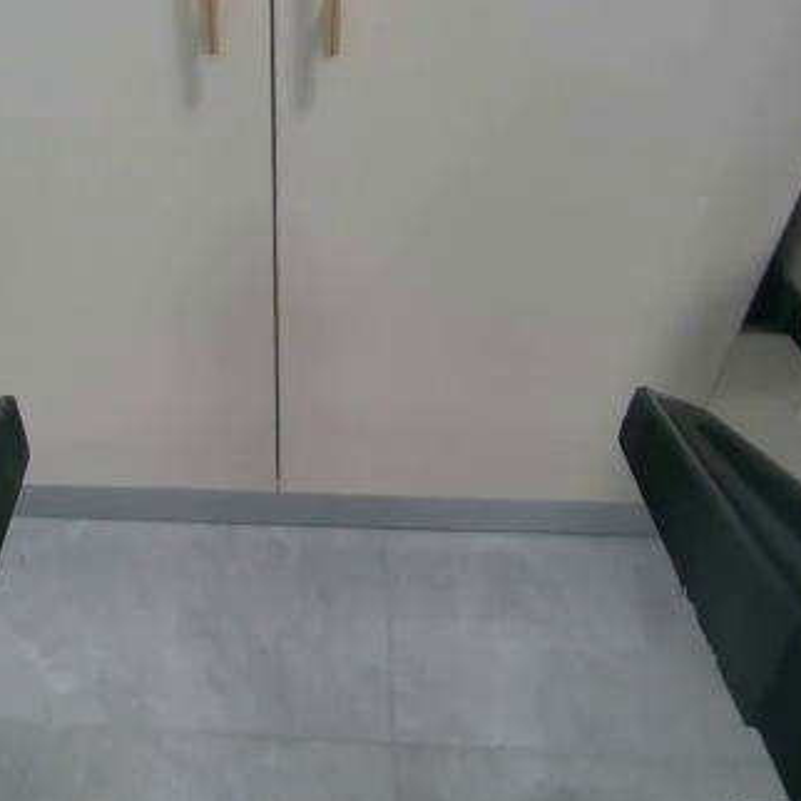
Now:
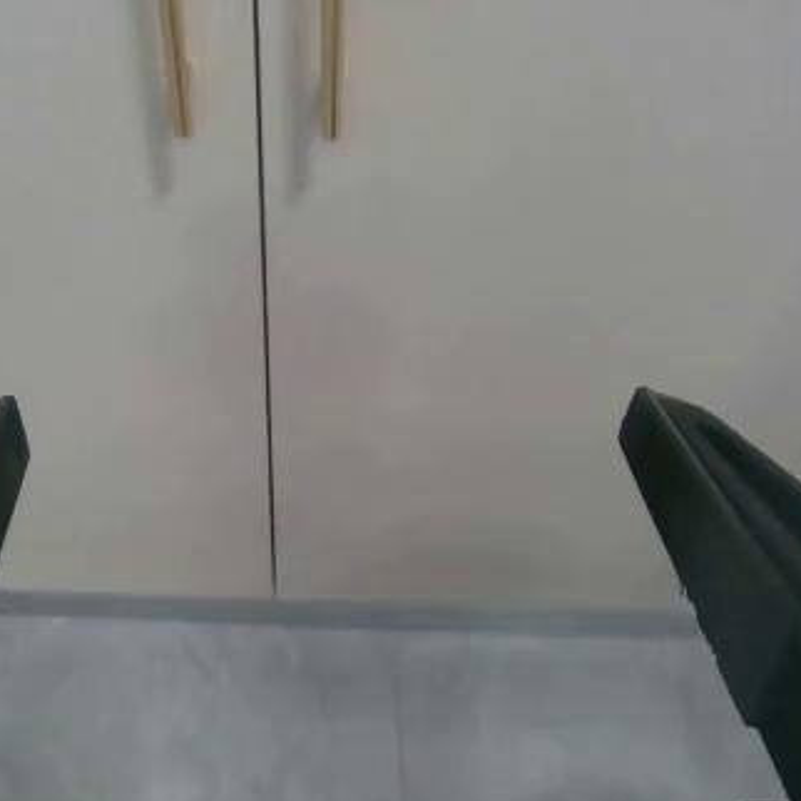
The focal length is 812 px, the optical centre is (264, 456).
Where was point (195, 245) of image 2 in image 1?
[218, 152]
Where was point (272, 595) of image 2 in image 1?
[276, 489]
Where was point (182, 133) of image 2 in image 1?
[211, 51]
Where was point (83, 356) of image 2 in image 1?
[120, 254]
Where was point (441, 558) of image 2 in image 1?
[424, 449]
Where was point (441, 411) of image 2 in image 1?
[423, 306]
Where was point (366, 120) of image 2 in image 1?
[360, 43]
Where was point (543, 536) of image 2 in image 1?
[512, 427]
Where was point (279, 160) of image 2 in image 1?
[289, 77]
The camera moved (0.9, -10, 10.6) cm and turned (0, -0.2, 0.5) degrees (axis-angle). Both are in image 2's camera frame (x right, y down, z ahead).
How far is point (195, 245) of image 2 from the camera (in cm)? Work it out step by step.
In image 1: (218, 152)
Lens distortion: small
Corrected for the turn = (218, 152) rotated by (0, 0.2, -0.5) degrees = (218, 152)
Shift in y = 152 - 245 = -93 px
Pixels from centre = 152 - 456 = -304 px
Depth = (focal length * move down - pixels from centre * move ahead) / shift = (812 * (-10) - (-304) * 10.6) / (-93) = (-8120 - (-3222.4)) / (-93) = -4897.6 / (-93) = 52.7 cm
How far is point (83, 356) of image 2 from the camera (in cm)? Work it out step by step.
In image 1: (120, 254)
Lens distortion: small
Corrected for the turn = (120, 254) rotated by (0, 0.2, -0.5) degrees = (121, 255)
Shift in y = 255 - 356 = -101 px
Pixels from centre = 255 - 456 = -201 px
Depth = (focal length * move down - pixels from centre * move ahead) / shift = (812 * (-10) - (-201) * 10.6) / (-101) = (-8120 - (-2130.6)) / (-101) = -5989.4 / (-101) = 59.3 cm
